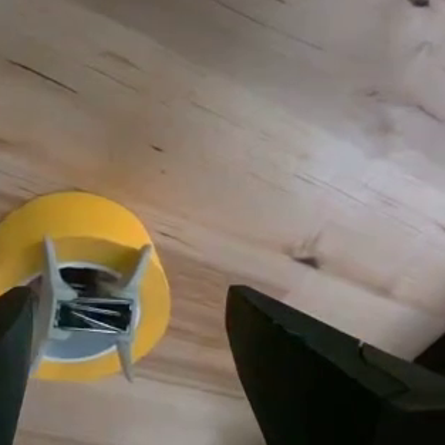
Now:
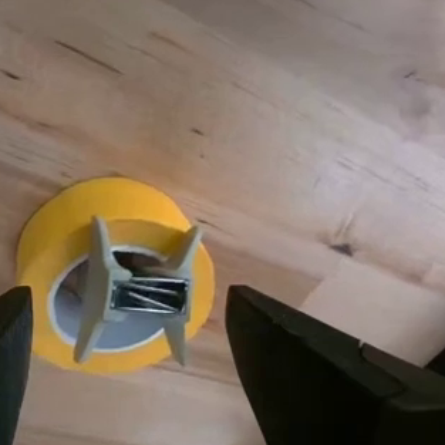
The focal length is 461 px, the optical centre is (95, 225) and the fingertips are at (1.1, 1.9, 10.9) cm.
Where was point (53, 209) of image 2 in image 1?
[13, 223]
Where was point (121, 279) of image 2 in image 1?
[66, 299]
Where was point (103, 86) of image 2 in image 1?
[58, 103]
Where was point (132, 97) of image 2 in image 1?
[89, 114]
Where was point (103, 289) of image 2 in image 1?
[48, 308]
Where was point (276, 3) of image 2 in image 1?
[233, 24]
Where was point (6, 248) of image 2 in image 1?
out of view
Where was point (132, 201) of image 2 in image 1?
[91, 217]
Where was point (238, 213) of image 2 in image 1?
[200, 227]
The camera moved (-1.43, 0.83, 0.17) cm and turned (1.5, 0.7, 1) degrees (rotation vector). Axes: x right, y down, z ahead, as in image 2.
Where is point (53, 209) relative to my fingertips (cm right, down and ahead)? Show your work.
Same point in image 1: (13, 223)
Lens distortion: small
Corrected for the turn = (13, 223) rotated by (-1.5, -0.7, -1) degrees = (7, 237)
Disparity in x = 7 − 53 = -46 px
Pixels from centre = 7 − 95 = -88 px
Depth = (focal length × move right − pixels from centre × move ahead) / disparity = (461 × (-1.43) − (-88) × 0.17) / (-46) = (-659.23 − (-14.96)) / (-46) = -644.27 / (-46) = 14.0 cm
Right of the camera = (x − centre x) × depth / focal length = (53 − 95) × 14.0 / 461 = -1.3 cm
Down from the camera = (y − centre y) × depth / focal length = (209 − 225) × 14.0 / 461 = -0.5 cm
From the fingertips = (right, down, depth) − fingertips = (-1.3, -0.5, 14.0) − (1.1, 1.9, 10.9) = (-2.4, -2.4, 3.1) cm
Between the fingers? no
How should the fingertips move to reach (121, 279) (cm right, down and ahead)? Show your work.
Same point in image 1: (66, 299)
Lens distortion: small
Corrected for the turn = (66, 299) rotated by (-1.5, -0.7, -1) degrees = (62, 312)
Disparity in x = 62 − 121 = -59 px
Pixels from centre = 62 − 95 = -33 px
Depth = (focal length × move right − pixels from centre × move ahead) / disparity = (461 × (-1.43) − (-33) × 0.17) / (-59) = (-659.23 − (-5.61)) / (-59) = -653.62 / (-59) = 11.1 cm
Right of the camera = (x − centre x) × depth / focal length = (121 − 95) × 11.1 / 461 = 0.6 cm
Down from the camera = (y − centre y) × depth / focal length = (279 − 225) × 11.1 / 461 = 1.3 cm
From the fingertips = (right, down, depth) − fingertips = (0.6, 1.3, 11.1) − (1.1, 1.9, 10.9) = (-0.5, -0.6, 0.2) cm
Between the fingers? yes
